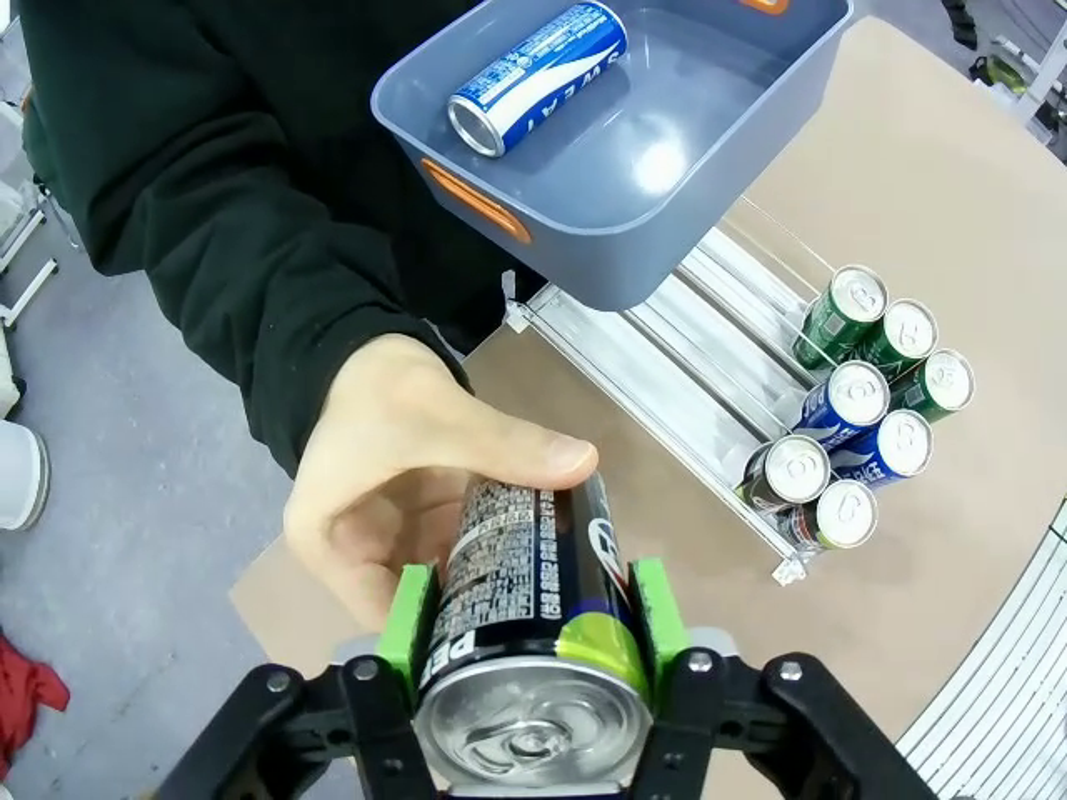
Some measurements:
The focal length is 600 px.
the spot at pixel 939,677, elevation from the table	0.0 cm
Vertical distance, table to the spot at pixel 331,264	35.1 cm
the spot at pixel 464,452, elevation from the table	38.9 cm
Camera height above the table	56.8 cm
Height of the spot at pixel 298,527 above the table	38.3 cm
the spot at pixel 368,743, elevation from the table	47.9 cm
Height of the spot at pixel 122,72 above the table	38.8 cm
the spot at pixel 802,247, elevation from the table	0.0 cm
